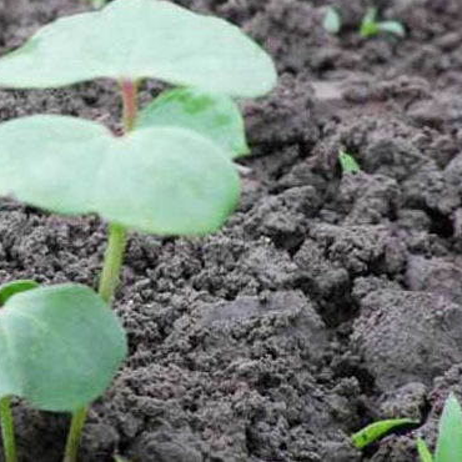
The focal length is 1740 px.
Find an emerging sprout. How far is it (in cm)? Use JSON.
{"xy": [378, 431], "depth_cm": 34.9}
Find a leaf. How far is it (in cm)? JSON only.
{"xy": [140, 51], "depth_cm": 30.7}
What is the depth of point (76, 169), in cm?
28.3
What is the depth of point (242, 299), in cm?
37.1
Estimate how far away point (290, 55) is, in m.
0.466
